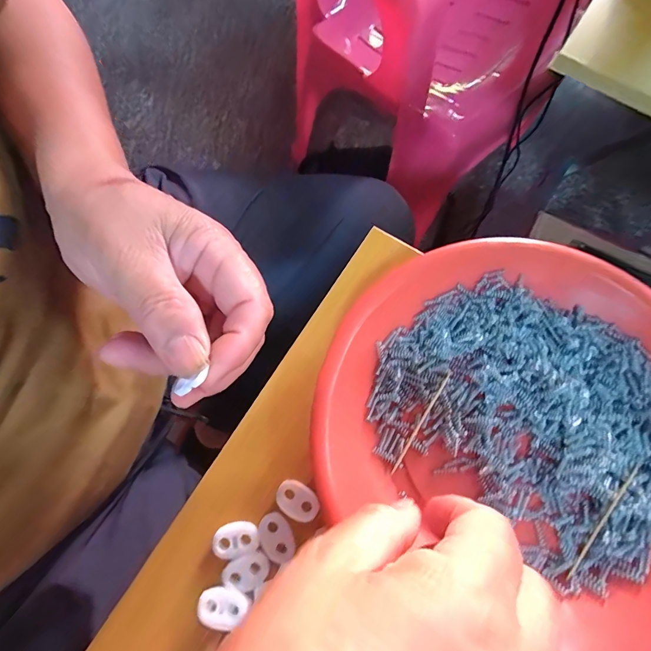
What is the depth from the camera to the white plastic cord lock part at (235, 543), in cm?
18.0
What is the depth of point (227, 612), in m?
0.168
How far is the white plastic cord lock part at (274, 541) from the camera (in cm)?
18.2
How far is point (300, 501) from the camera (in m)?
0.184
